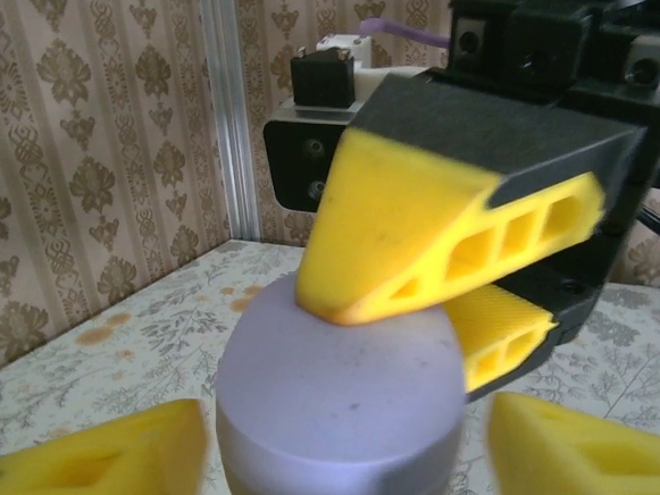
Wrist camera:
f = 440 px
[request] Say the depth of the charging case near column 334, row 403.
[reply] ~6.9 centimetres.
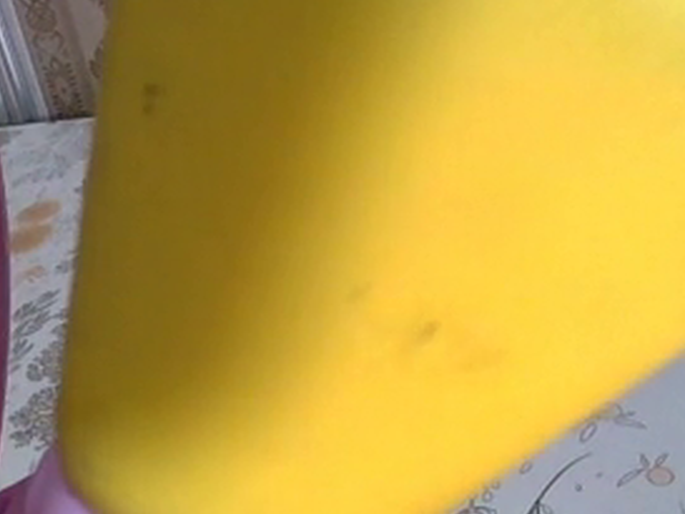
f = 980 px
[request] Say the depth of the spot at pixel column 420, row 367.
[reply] ~4.1 centimetres.
